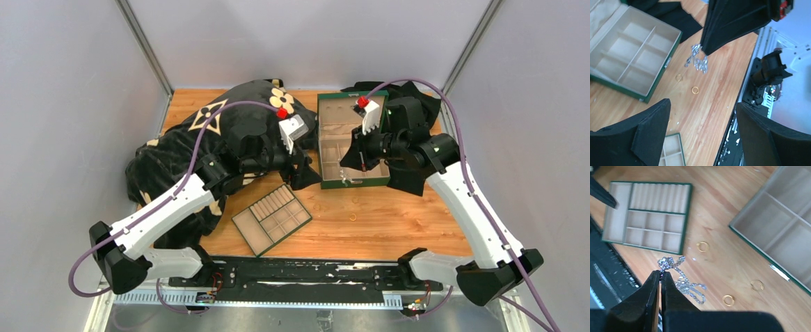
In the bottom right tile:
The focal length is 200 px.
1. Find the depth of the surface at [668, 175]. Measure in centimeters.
45.4 centimeters
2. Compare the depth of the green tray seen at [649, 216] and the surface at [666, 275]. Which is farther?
the green tray seen at [649, 216]
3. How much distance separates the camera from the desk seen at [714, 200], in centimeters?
42.7 centimeters
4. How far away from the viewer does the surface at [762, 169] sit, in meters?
0.407 meters
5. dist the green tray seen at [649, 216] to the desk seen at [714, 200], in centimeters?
15.5 centimeters
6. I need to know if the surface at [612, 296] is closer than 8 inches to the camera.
no
